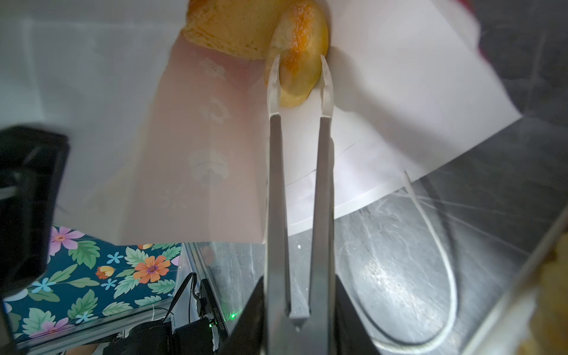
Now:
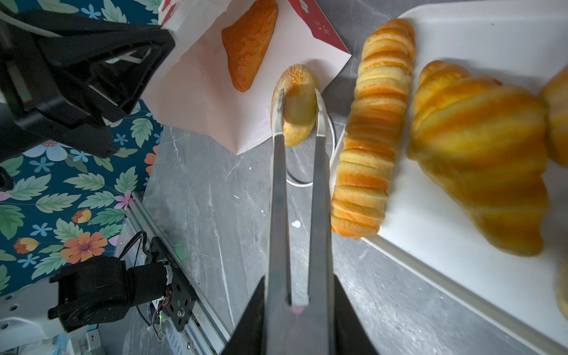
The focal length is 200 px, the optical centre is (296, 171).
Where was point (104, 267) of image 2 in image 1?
[145, 345]
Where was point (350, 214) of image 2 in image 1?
out of view
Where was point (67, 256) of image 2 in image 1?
[138, 277]
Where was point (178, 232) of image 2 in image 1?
[223, 284]
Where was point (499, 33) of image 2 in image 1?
out of view
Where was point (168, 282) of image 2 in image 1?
[214, 348]
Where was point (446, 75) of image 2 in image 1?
out of view
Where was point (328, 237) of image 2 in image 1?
moved
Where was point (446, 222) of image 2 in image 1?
out of view
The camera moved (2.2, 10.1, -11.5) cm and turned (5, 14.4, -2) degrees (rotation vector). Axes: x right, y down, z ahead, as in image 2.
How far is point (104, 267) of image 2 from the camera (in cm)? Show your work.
Same point in image 1: (145, 345)
Lens distortion: small, but non-square pixels can throw off triangulation
Estimated depth ≈ 31.3 cm
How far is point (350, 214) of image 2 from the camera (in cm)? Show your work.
Same point in image 1: out of view, so can't triangulate
Estimated depth ≈ 18.5 cm
